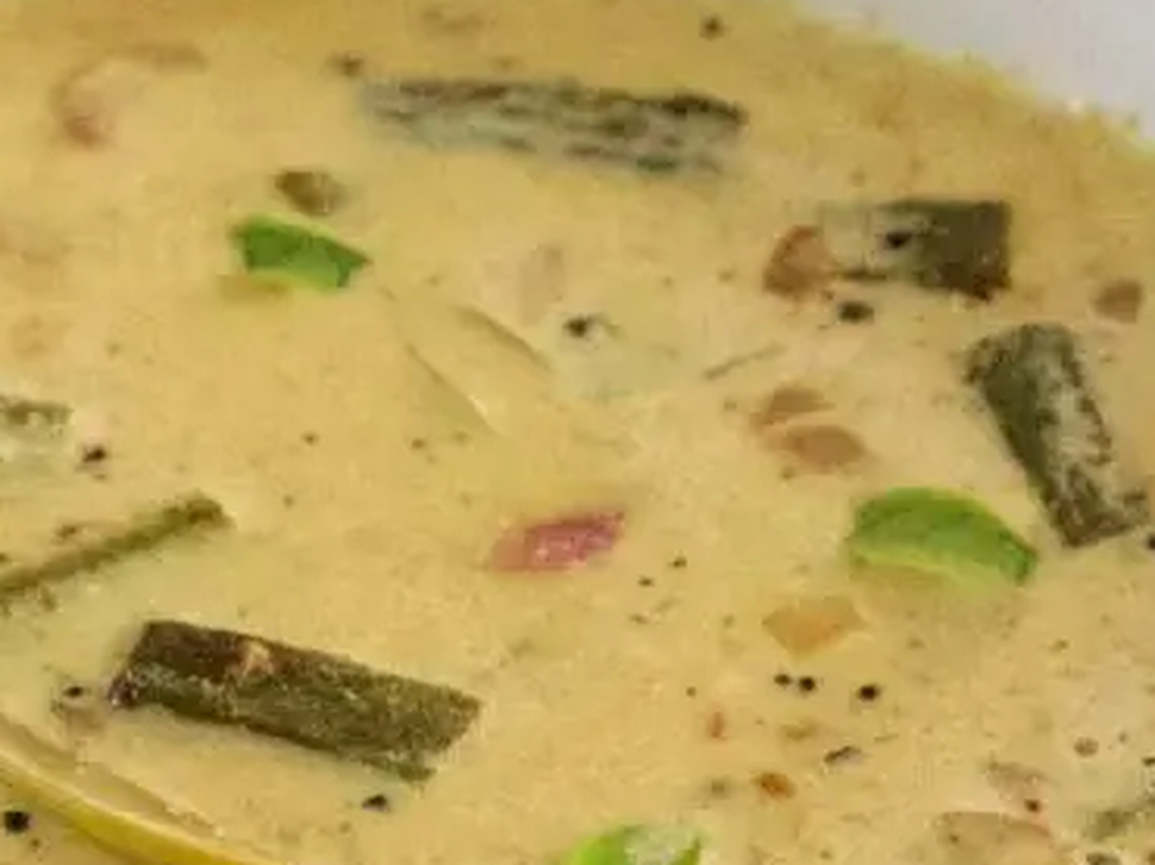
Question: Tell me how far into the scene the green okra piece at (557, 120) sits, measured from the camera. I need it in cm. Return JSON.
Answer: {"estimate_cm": 52.6}

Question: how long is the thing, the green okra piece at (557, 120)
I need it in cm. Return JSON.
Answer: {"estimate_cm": 3.6}

